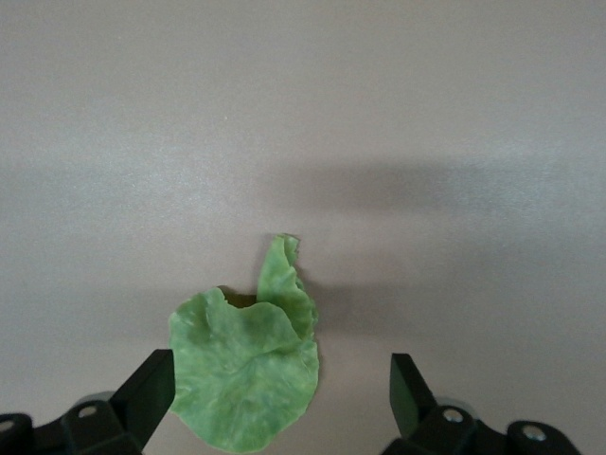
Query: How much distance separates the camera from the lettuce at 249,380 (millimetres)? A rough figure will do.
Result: 248 millimetres.
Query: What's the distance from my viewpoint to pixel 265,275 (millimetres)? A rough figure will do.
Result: 236 millimetres.
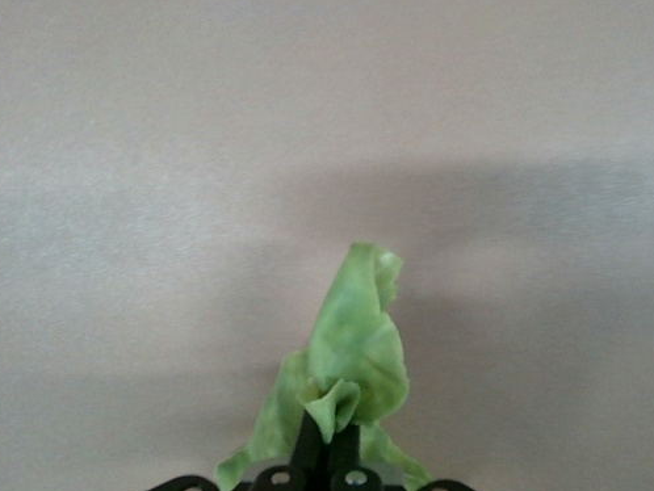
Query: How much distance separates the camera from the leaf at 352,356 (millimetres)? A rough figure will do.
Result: 145 millimetres.
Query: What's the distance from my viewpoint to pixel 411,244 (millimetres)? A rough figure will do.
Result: 204 millimetres.
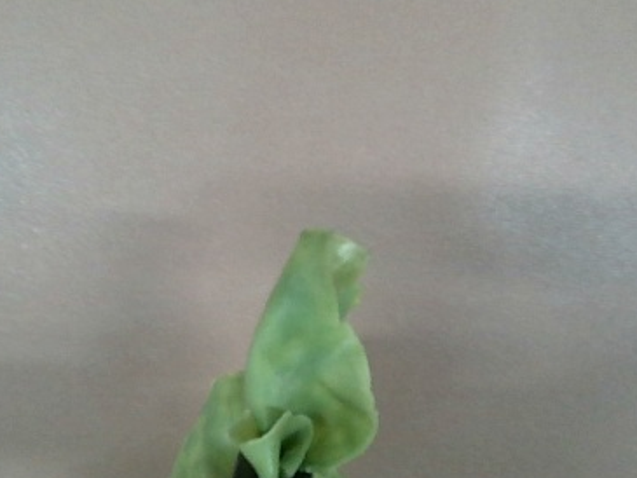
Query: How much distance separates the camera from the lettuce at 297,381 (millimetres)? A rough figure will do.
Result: 146 millimetres.
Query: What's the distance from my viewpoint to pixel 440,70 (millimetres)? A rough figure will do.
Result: 242 millimetres.
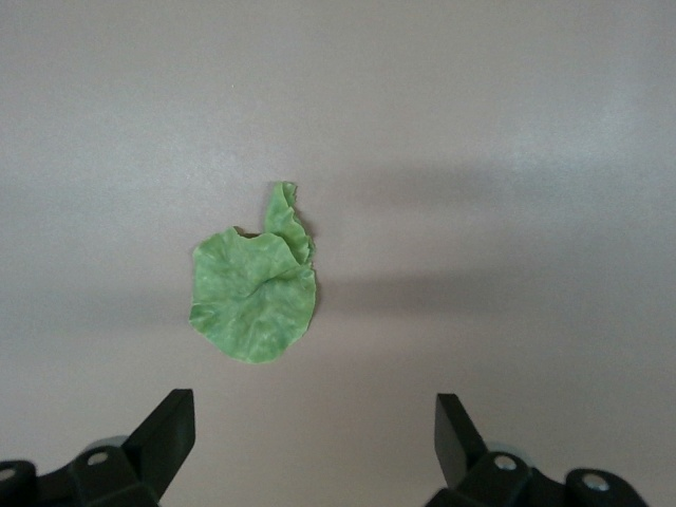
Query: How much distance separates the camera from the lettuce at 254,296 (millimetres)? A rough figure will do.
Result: 337 millimetres.
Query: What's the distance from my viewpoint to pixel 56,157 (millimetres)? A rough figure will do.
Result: 318 millimetres.
